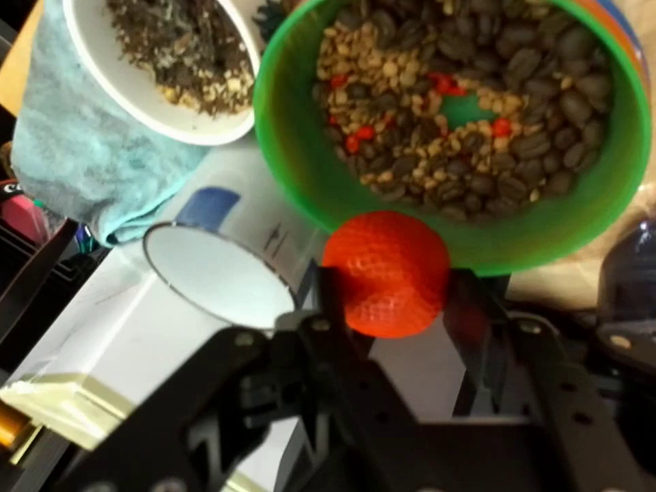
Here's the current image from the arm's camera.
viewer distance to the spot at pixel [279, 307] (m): 0.20
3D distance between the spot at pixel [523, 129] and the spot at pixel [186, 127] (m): 0.13
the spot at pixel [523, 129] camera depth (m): 0.17
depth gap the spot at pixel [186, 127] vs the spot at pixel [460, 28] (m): 0.06
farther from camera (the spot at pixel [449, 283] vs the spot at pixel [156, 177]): spot at pixel [156, 177]
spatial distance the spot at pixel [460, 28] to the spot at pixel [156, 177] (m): 0.23
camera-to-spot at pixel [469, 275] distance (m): 0.16
